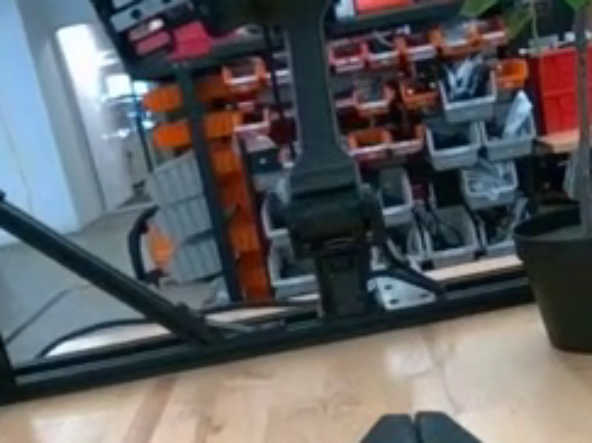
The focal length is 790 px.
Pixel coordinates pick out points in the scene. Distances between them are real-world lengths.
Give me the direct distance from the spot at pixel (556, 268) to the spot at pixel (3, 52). Around 552.7 cm.
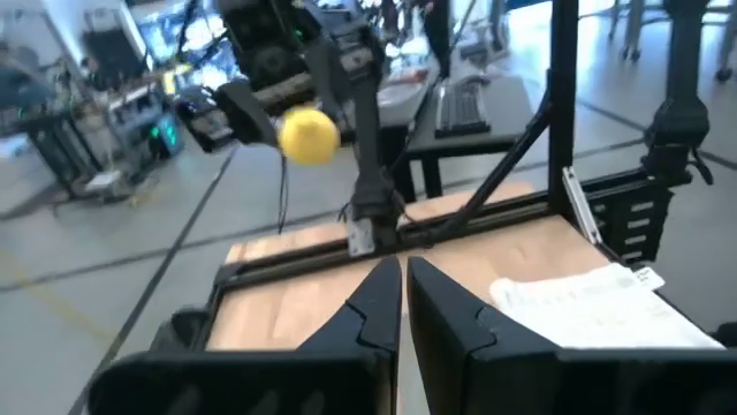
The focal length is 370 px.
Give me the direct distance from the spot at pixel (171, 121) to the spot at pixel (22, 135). Around 166.1 cm.
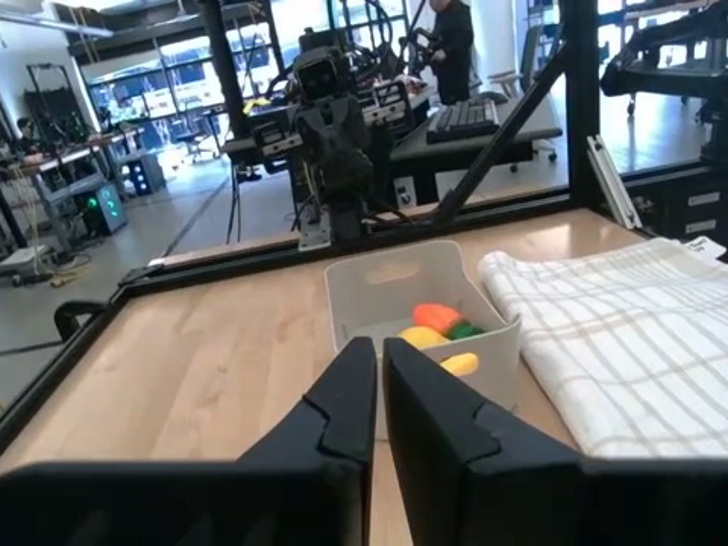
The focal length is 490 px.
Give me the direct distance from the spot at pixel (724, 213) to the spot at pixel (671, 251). Around 31.7 cm.
